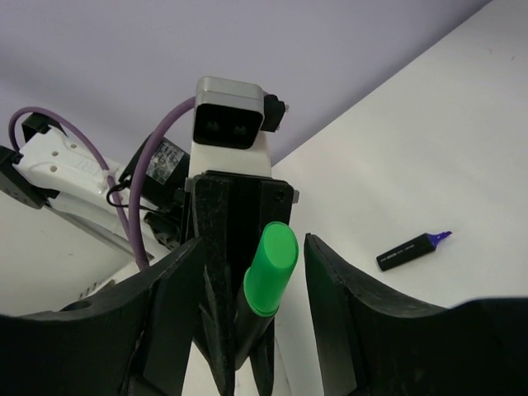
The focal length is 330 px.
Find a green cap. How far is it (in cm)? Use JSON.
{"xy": [271, 268], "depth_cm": 12.7}
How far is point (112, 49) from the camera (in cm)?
57.4
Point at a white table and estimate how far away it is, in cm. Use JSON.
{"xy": [462, 124], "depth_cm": 50.8}
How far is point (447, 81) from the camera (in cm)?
58.5
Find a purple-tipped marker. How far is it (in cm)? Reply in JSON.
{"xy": [412, 247], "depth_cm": 42.2}
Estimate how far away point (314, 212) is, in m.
0.584
